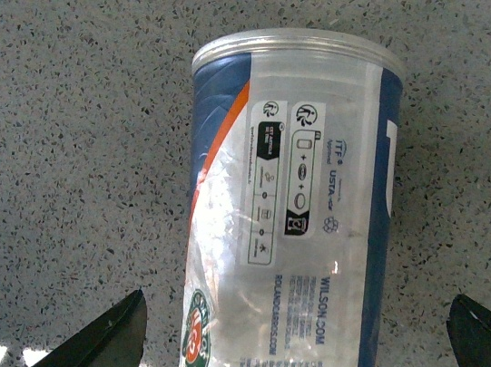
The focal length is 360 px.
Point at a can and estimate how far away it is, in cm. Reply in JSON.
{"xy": [297, 104], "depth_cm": 9.5}
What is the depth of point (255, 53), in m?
0.10
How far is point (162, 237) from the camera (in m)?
0.18
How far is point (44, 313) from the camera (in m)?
0.19
